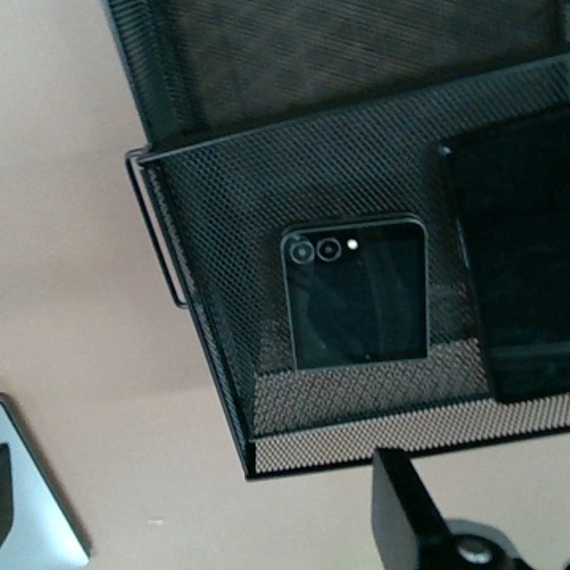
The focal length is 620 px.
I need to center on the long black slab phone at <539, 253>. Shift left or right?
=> Right
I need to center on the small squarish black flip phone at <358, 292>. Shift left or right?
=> Right
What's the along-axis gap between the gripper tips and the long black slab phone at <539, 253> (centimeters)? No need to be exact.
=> 14 cm
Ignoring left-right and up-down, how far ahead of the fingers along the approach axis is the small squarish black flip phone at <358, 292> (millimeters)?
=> 151 mm
